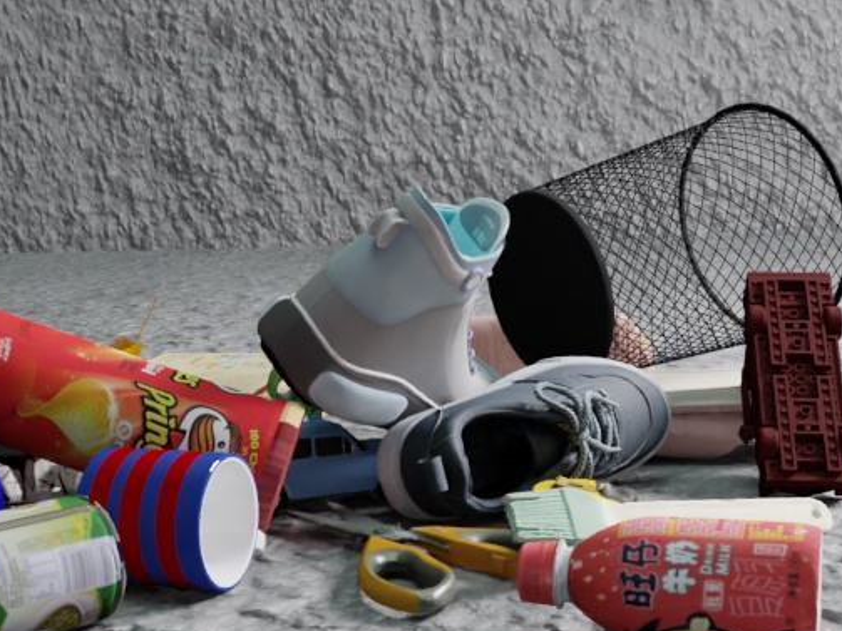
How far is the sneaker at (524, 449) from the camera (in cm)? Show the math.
Edge pixels: (379, 486), (661, 389)
Physical span across the view ≈ 18.7 cm
Apparent span = √((661 − 379)² + (486 − 389)²) = 298 px
Focal length ≈ 1540 px
Distance = focal length × physical span ÷ apparent span = 1540 × 18.7 ÷ 298 = 96.6 cm
